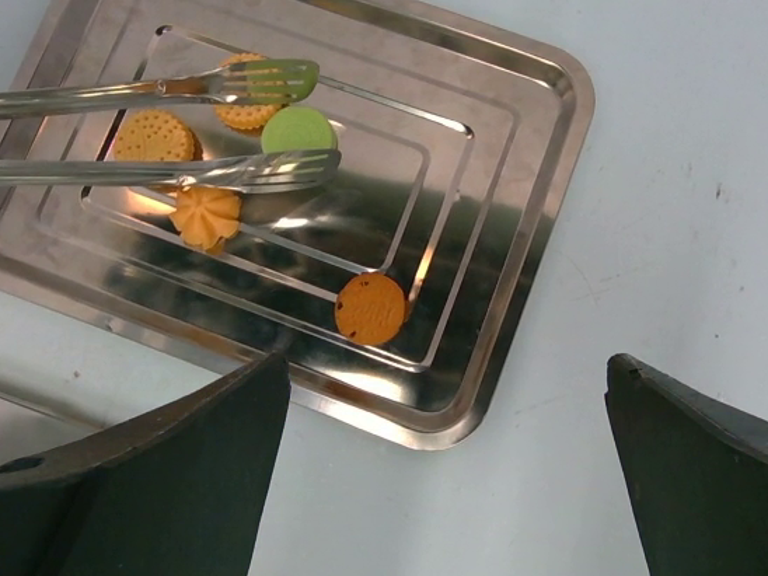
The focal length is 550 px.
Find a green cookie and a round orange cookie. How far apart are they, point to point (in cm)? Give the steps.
Green cookie: pixel (297, 128), depth: about 33.6 cm
Round orange cookie: pixel (244, 118), depth: about 33.4 cm
Gap across the image: about 3.3 cm
Depth gap = 33.6 - 33.4 = 0.2 cm
Straight-line distance = sqrt(gap across the image^2 + depth gap^2) = sqrt(3.3^2 + 0.2^2) = 3.3 cm
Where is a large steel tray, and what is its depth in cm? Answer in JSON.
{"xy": [463, 117], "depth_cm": 34.5}
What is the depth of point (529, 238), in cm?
33.0
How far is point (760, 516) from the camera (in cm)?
7.6
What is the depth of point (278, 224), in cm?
33.7
